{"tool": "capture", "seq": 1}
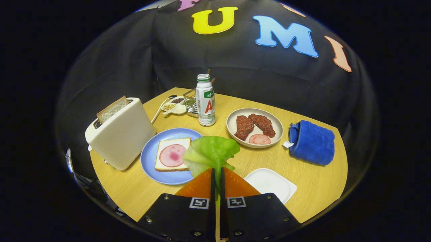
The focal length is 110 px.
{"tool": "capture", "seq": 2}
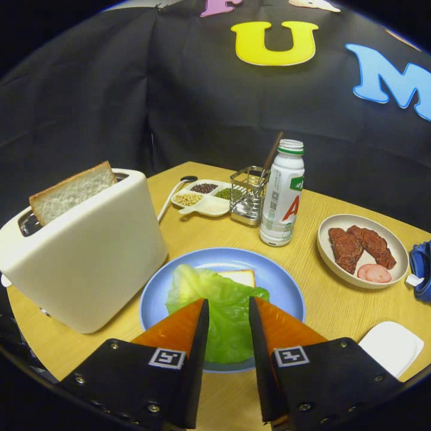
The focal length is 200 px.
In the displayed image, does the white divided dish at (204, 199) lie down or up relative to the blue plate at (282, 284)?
up
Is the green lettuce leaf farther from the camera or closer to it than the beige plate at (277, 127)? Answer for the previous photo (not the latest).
closer
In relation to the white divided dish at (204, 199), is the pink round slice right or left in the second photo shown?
right
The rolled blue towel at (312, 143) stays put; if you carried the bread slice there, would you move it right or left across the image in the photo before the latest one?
right
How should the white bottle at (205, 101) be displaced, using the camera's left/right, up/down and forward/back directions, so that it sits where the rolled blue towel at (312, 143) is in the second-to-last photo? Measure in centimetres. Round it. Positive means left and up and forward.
(-32, -15, -10)
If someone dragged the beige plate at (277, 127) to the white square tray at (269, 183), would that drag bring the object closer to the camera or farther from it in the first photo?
closer
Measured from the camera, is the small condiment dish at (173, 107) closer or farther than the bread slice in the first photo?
farther
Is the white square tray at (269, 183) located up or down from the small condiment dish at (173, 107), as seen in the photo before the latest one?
down
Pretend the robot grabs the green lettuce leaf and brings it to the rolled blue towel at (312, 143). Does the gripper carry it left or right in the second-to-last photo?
right
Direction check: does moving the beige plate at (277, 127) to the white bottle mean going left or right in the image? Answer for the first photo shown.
left
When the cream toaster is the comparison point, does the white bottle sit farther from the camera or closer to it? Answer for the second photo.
farther
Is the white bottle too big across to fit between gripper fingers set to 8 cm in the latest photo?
no
